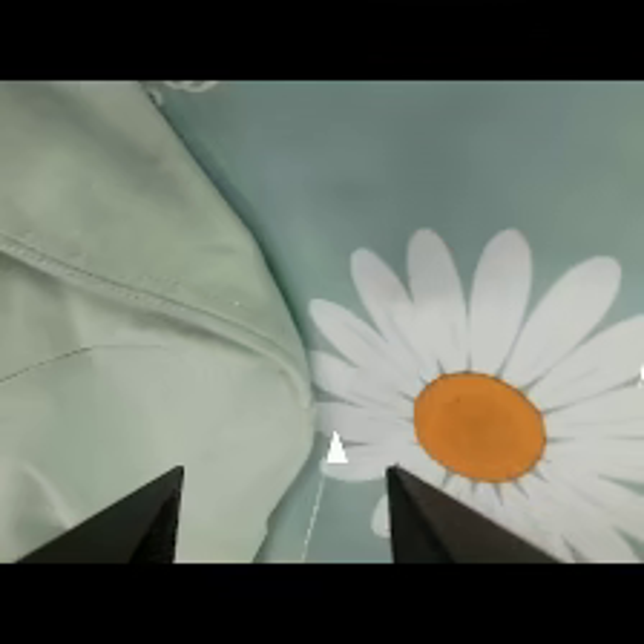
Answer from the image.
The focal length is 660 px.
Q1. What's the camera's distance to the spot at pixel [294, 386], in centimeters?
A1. ~22.8 cm

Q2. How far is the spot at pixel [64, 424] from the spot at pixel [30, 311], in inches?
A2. ~2.2 in

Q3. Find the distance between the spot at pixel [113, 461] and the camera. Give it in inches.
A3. ~11.9 in

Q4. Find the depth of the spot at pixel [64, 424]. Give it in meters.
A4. ~0.304 m

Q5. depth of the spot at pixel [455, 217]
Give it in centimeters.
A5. ~17.7 cm

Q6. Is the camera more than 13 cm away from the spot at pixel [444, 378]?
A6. yes

